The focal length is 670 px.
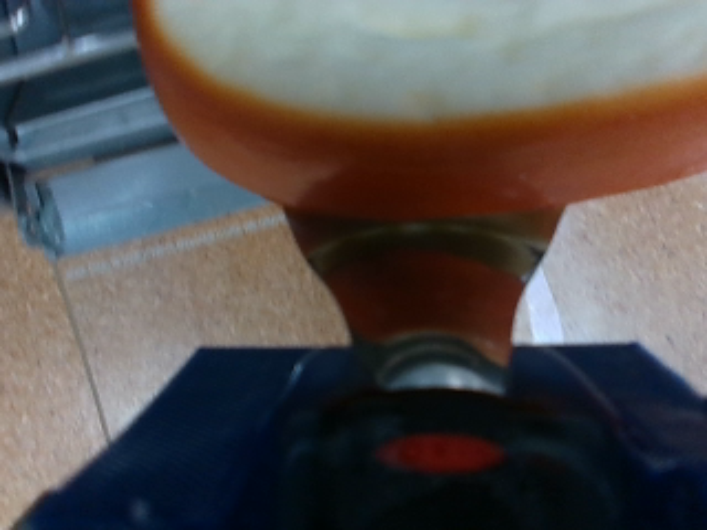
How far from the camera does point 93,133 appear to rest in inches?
7.15

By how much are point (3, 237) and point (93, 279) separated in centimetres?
3.9

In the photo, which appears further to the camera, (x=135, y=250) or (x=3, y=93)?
(x=135, y=250)

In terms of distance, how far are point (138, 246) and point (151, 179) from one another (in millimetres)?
77

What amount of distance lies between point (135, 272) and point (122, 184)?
77 mm

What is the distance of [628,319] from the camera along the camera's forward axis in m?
0.260

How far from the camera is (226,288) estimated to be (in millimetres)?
262

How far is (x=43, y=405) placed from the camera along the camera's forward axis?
26.1 centimetres

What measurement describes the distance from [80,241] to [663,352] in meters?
0.210

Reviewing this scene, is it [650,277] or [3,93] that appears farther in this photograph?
[650,277]

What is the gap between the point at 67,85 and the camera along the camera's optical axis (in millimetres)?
178

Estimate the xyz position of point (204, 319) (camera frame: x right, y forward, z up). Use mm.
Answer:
(-62, 262, -21)

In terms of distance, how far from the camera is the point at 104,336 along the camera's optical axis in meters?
0.262

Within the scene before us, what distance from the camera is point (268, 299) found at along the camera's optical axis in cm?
26.2

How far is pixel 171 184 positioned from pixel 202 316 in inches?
3.16

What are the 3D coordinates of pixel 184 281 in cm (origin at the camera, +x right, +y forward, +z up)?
(-7.0, 26.2, -0.7)

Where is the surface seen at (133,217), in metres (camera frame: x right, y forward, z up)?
(-0.067, 0.196, 0.013)

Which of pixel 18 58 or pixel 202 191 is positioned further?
pixel 202 191

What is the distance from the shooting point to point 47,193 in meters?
0.192

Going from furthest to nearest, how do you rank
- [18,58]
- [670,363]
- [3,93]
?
[670,363] → [3,93] → [18,58]

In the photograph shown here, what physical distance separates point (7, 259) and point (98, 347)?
0.163 feet

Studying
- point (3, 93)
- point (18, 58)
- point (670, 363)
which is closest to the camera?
point (18, 58)

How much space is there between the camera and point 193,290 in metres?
0.262
